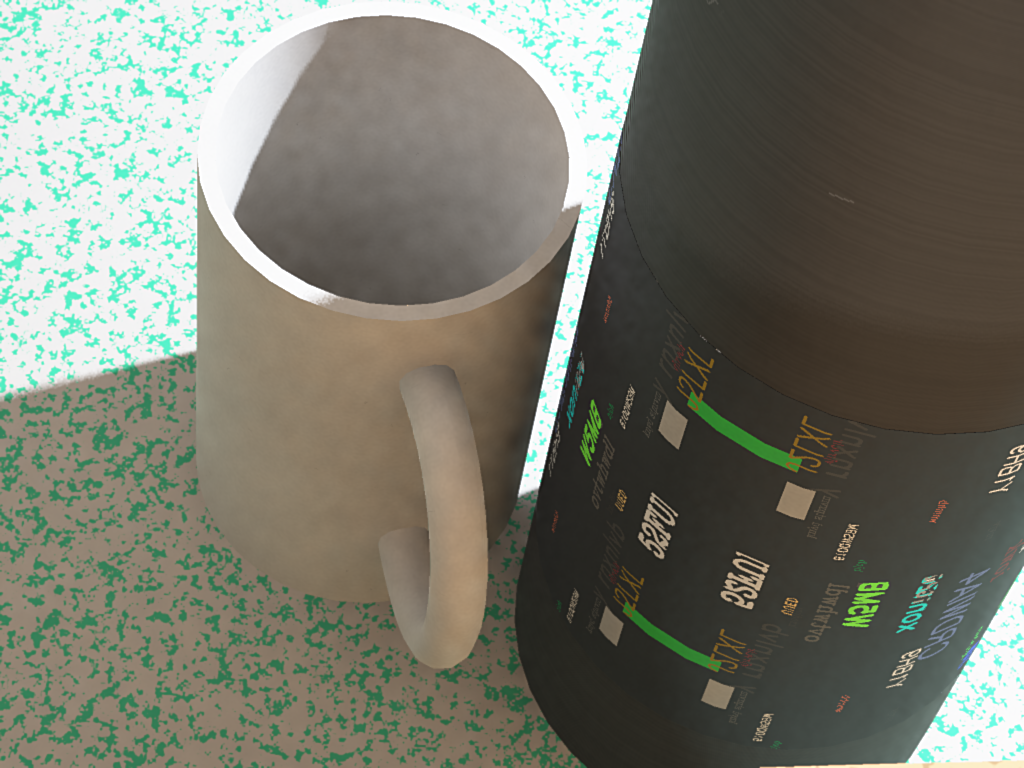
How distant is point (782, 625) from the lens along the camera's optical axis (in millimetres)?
447

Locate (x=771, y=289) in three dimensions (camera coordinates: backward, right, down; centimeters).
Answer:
(-37.4, 3.6, -1.3)

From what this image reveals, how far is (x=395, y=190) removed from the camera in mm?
528

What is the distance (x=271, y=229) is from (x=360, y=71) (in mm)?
45

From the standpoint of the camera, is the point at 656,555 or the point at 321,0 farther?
the point at 321,0

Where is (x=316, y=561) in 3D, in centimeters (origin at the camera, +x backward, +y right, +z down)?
(-52.7, -3.8, 3.4)

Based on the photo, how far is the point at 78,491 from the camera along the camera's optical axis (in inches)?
21.50

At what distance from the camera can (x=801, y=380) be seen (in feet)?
1.269

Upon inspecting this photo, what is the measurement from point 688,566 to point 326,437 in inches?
3.03

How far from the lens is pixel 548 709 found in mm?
527

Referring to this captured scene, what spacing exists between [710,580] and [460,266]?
0.396ft

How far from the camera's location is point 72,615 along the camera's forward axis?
532 mm

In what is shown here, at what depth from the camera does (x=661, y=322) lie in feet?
1.324

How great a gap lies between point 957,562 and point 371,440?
11.1 cm

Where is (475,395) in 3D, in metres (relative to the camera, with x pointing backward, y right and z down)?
(-0.479, -0.006, 0.002)

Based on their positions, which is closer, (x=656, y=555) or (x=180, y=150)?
(x=656, y=555)

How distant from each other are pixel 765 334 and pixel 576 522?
9.7cm

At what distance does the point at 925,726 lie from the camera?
51.7 cm

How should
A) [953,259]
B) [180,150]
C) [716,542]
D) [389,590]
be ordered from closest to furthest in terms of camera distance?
[953,259] → [716,542] → [389,590] → [180,150]

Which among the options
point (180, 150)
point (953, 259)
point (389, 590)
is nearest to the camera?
point (953, 259)

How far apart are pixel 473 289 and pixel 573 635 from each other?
83 millimetres

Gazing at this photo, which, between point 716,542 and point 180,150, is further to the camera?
point 180,150

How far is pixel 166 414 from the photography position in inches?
21.94
